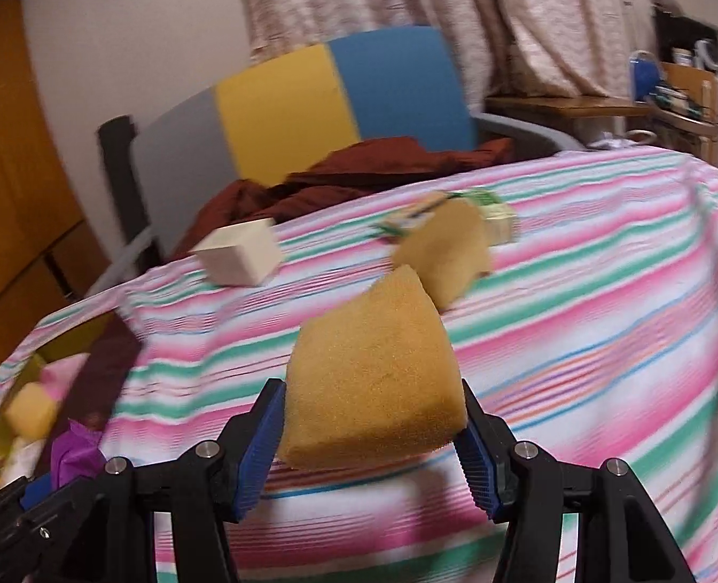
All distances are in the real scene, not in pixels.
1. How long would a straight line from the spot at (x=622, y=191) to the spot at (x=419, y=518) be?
419 millimetres.
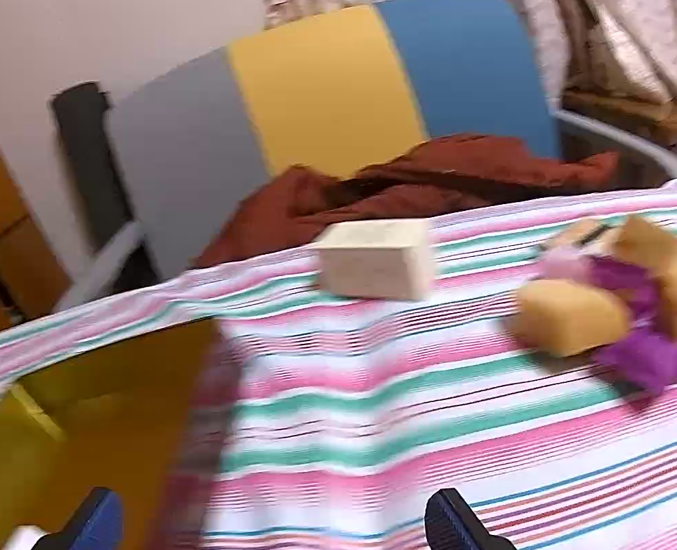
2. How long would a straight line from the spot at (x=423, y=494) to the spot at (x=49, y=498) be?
287 millimetres.
